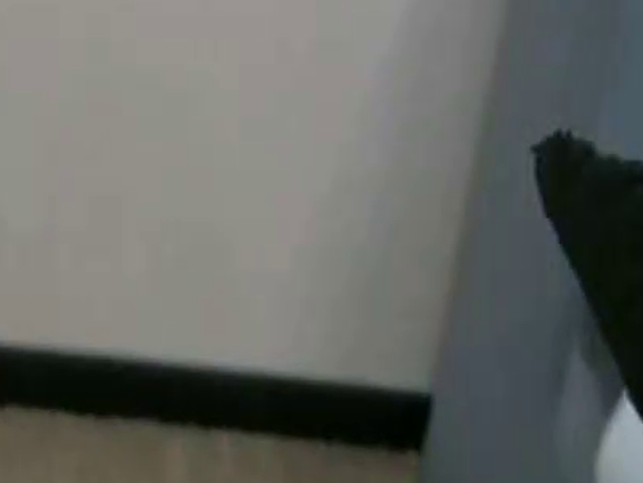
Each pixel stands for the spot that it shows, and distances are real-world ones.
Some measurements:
measured distance the point at [448, 353] to the point at [140, 47] = 35 cm
measured depth of the point at [140, 47] = 65 cm
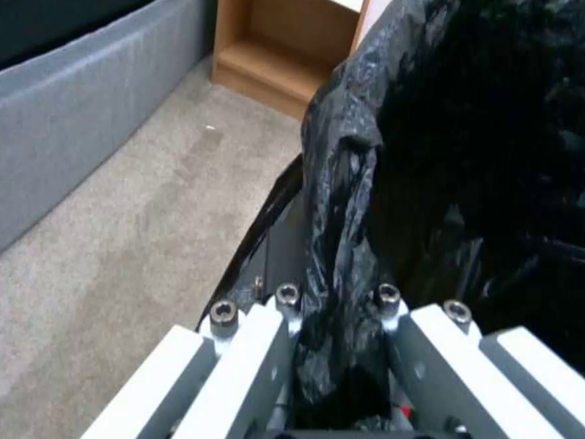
measured distance the point at [509, 61] to the point at [357, 175] = 11 cm
measured depth of the point at [357, 175] = 10 cm
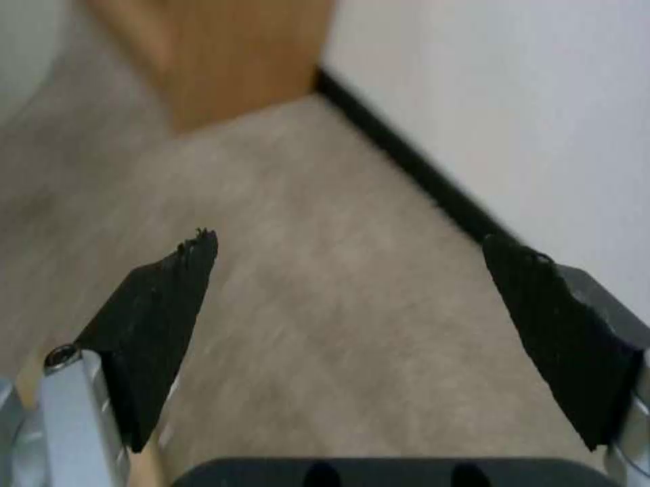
measured distance the point at [105, 82] to the point at [467, 65] = 54 cm
measured depth of the point at [292, 241] = 42 cm
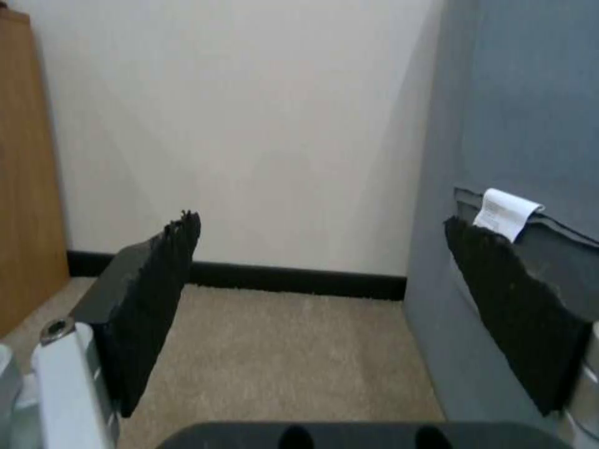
measured distance the point at [379, 109] to the point at [140, 282] = 65 cm
measured depth of the point at [271, 361] = 58 cm
